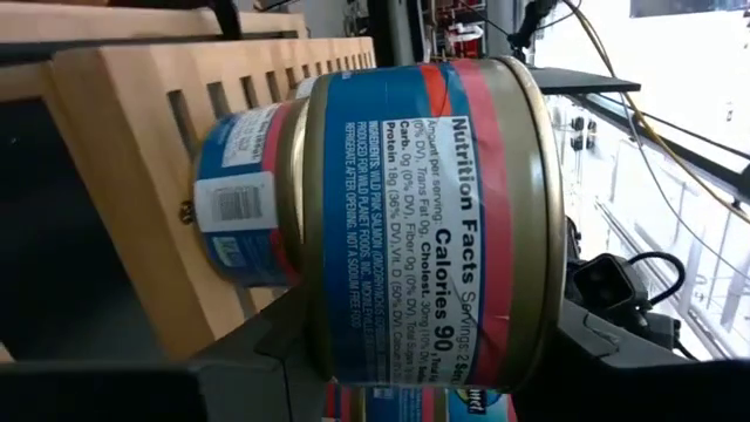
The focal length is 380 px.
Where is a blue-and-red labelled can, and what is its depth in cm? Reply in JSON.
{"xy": [434, 252], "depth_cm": 6.0}
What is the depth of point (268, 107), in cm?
15.0
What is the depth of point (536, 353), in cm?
6.9
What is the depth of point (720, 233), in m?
2.97
